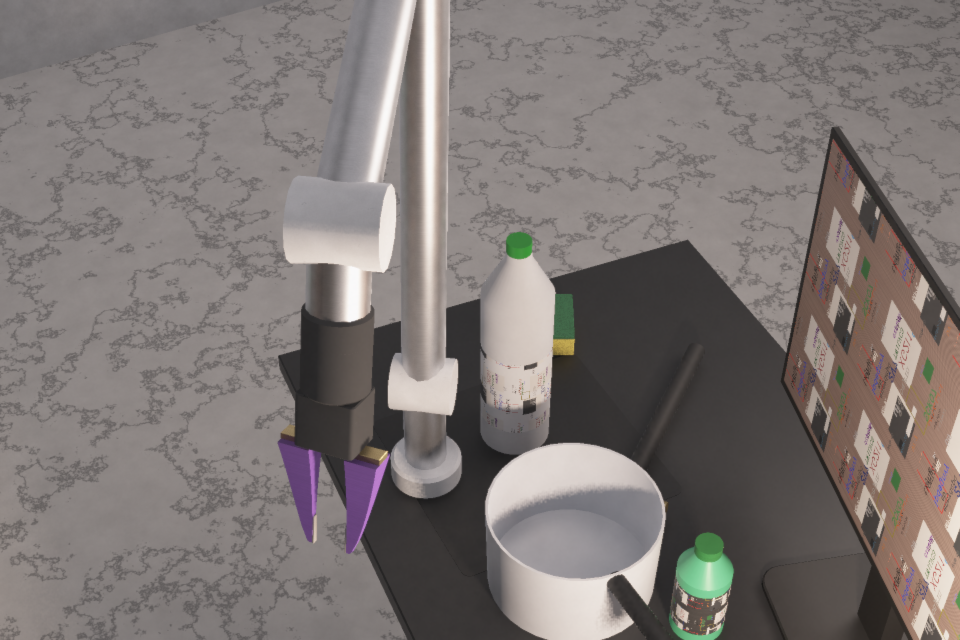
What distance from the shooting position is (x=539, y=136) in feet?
11.962

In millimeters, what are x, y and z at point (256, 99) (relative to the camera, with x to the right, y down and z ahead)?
(-600, -592, 3774)

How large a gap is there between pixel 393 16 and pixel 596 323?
2.940 feet

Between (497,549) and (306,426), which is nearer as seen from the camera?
(306,426)

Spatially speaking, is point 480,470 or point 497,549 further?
point 480,470

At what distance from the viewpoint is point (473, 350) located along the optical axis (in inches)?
75.71

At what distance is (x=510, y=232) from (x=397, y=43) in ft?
7.291

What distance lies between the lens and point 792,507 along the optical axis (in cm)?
171.5

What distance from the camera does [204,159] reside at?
3.568 m

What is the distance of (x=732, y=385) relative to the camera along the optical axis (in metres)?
1.873

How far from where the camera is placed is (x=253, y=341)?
120.51 inches

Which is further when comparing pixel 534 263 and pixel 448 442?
pixel 448 442

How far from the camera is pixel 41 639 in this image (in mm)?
2482

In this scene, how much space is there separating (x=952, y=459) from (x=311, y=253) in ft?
2.077

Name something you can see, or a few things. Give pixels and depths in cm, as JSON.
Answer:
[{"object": "bottle", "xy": [516, 350], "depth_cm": 165.9}]

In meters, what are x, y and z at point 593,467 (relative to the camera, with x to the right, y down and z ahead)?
(0.133, 0.173, 1.653)

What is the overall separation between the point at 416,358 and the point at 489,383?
0.480 ft

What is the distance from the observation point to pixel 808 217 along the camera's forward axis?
11.128 feet
